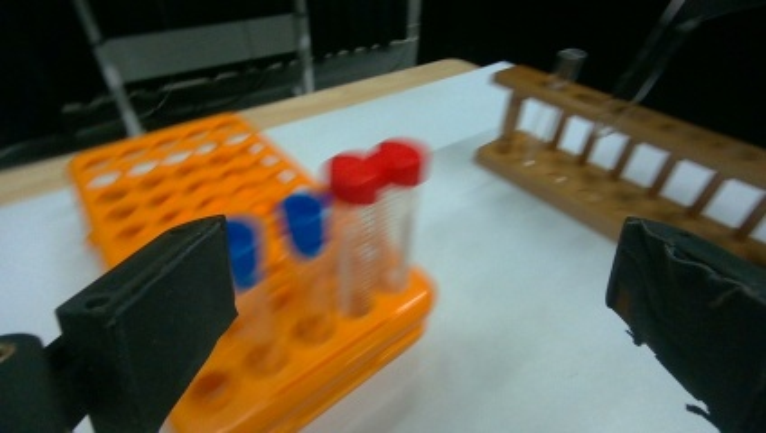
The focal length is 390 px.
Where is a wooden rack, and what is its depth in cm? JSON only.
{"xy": [584, 188], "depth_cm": 31.7}
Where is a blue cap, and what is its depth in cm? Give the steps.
Pixel: (302, 206)
Edges: (300, 194), (314, 254)
Span in the image = sqrt((314 - 300)**2 + (254 - 194)**2) = 62 px
Physical span ~ 2.1 cm
Depth = focal length * physical span / span in the image = 390 * 2.1 / 62 = 13.2 cm
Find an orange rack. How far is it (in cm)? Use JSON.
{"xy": [203, 168], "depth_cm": 26.4}
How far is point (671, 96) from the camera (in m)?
0.84
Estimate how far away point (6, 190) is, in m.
0.34
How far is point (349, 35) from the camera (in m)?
2.28
